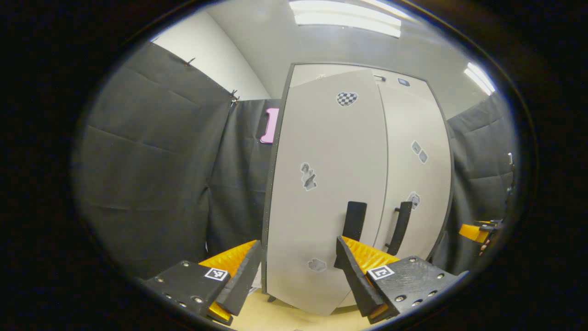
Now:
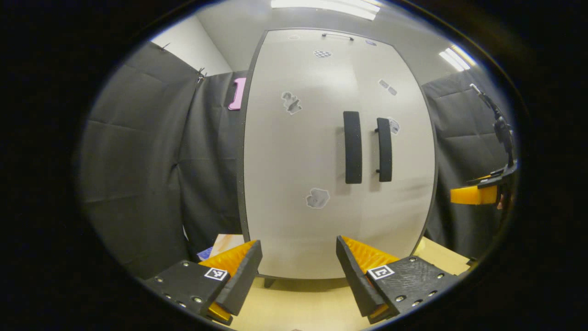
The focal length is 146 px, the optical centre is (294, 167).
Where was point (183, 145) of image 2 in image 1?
[215, 171]
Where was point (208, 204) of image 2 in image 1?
[234, 228]
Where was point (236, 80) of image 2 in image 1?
[268, 110]
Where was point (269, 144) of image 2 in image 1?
[294, 210]
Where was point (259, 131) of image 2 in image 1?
[286, 197]
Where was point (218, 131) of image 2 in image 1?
[250, 162]
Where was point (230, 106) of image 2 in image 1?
[262, 139]
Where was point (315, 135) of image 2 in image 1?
[334, 208]
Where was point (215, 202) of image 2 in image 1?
[240, 227]
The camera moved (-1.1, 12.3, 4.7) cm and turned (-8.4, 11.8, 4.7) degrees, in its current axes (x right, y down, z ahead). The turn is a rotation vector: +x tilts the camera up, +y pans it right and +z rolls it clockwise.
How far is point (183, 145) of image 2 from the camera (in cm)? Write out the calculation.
Same point in image 1: (215, 171)
Lens distortion: too large to triangulate
Estimated depth ≈ 79.8 cm
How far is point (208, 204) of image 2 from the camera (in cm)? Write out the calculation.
Same point in image 1: (234, 228)
Lens distortion: too large to triangulate
Estimated depth ≈ 79.8 cm
